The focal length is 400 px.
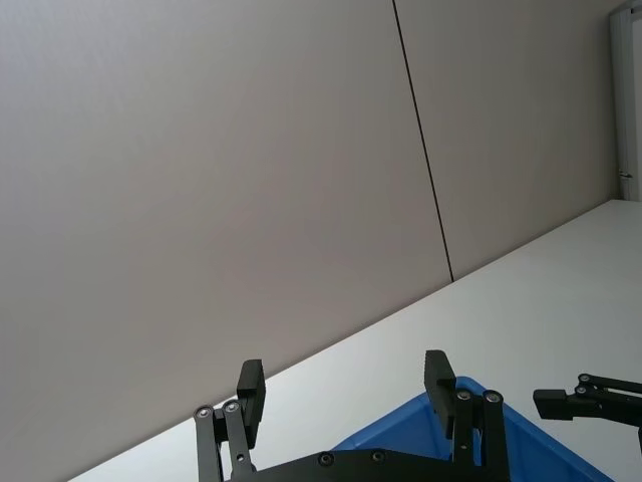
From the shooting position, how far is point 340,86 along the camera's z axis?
1.771 ft

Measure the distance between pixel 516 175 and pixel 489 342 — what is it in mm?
324

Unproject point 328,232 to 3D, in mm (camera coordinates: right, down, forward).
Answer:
(8, -4, 567)

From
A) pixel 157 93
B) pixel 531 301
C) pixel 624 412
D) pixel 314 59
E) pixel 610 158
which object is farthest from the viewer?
pixel 610 158

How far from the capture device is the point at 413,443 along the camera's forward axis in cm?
34.6

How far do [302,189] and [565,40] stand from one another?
531 millimetres

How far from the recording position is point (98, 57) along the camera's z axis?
429mm

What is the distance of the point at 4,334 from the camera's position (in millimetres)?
431

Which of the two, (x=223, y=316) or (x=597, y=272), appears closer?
(x=223, y=316)

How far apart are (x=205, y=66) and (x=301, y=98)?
125 mm

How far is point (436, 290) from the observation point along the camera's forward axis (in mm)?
659

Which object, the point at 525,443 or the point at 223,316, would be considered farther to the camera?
the point at 223,316

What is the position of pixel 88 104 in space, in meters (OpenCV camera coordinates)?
(-0.258, -0.143, 0.432)

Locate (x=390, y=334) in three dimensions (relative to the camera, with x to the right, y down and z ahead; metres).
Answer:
(0.099, 0.146, 0.577)

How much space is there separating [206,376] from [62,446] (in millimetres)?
179

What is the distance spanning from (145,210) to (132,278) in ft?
0.277

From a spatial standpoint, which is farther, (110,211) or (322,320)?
(322,320)

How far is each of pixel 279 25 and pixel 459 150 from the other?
331mm

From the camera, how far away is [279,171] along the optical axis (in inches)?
20.70

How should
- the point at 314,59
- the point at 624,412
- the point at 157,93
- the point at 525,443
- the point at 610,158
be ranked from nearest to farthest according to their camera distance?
1. the point at 624,412
2. the point at 525,443
3. the point at 157,93
4. the point at 314,59
5. the point at 610,158

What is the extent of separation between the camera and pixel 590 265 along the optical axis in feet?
1.982

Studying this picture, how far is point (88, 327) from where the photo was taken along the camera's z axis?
0.466 m

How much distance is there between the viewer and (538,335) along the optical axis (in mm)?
494
